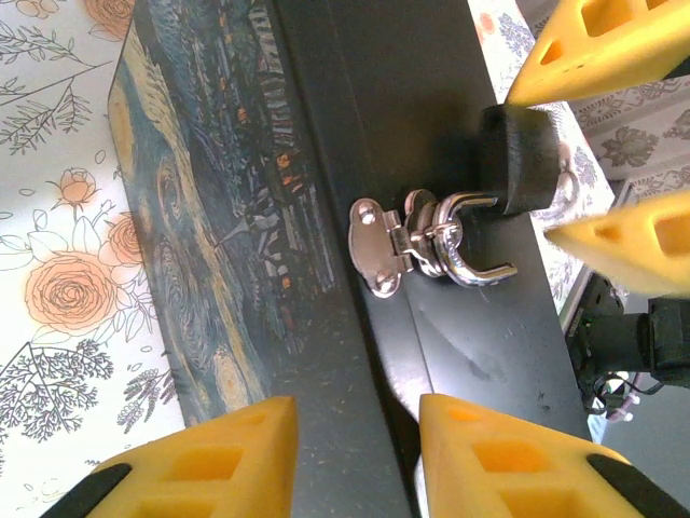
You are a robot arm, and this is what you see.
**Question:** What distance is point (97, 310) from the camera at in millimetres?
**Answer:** 217 millimeters.

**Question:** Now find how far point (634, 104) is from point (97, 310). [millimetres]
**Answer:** 691 millimeters.

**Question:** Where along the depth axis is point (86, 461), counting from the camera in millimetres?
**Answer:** 203 millimeters.

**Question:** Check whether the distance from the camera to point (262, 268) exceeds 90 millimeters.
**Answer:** Yes.

